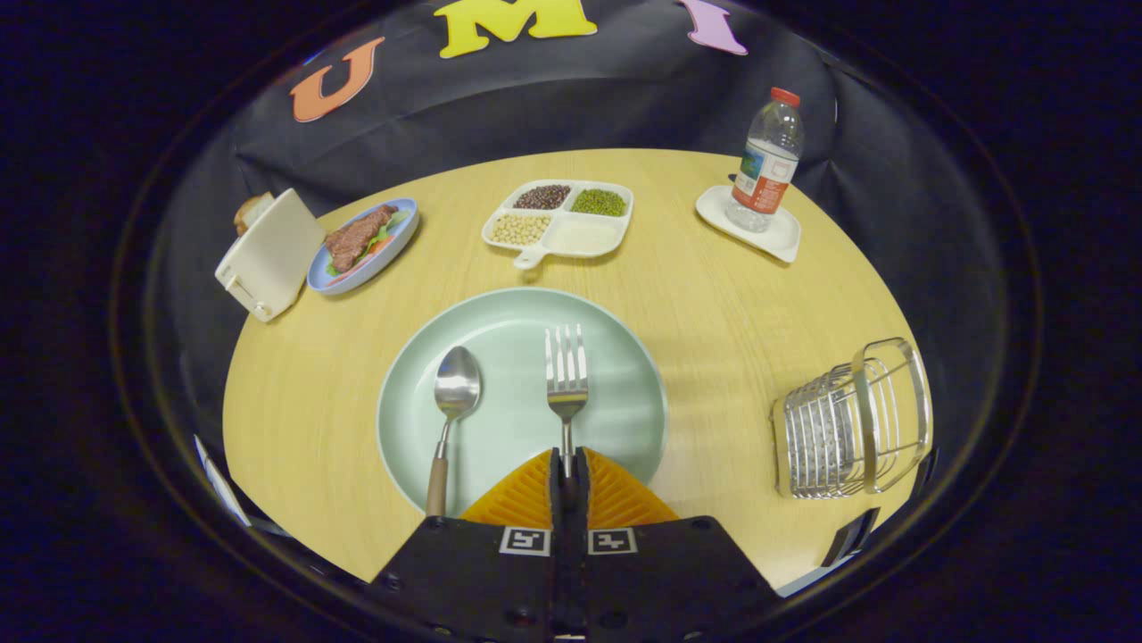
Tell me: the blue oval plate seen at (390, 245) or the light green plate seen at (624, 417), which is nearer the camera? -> The light green plate.
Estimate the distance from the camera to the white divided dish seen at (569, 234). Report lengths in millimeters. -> About 283 mm.
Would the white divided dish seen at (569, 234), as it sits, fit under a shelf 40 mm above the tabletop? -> Yes.
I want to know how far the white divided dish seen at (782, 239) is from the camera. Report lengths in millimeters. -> About 274 mm.
